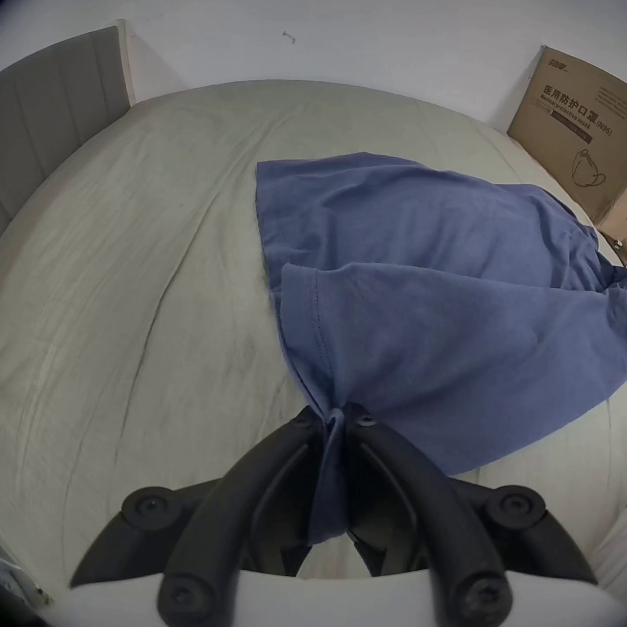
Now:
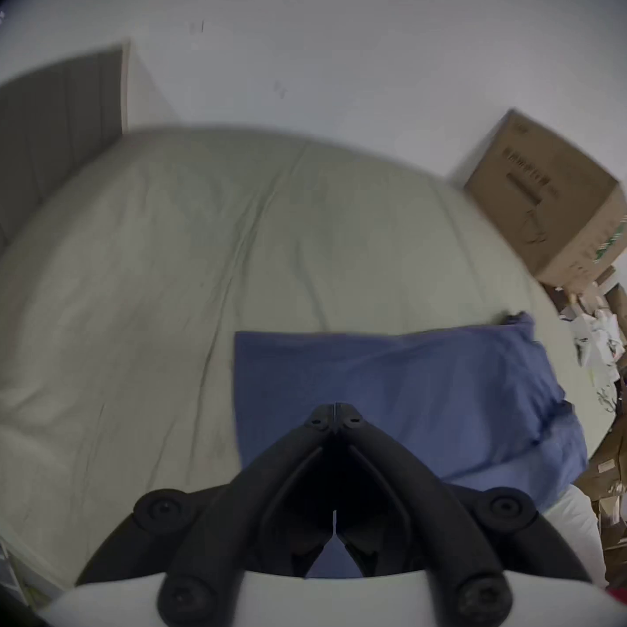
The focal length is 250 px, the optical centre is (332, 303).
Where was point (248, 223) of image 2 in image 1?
[250, 143]
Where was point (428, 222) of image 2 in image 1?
[473, 148]
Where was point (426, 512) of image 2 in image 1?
on the gripper
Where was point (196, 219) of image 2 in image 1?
[191, 148]
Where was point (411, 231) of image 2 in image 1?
[454, 152]
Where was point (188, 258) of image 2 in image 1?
[173, 181]
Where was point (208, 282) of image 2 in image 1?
[190, 199]
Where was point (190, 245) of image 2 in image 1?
[178, 170]
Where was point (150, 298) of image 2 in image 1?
[123, 225]
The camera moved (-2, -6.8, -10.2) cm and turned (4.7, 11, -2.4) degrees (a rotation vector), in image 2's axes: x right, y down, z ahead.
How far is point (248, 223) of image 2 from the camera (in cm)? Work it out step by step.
Same point in image 1: (250, 143)
Lens distortion: too large to triangulate
Depth ~ 36.8 cm
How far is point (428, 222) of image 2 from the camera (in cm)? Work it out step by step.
Same point in image 1: (473, 148)
Lens distortion: too large to triangulate
Depth ~ 56.0 cm
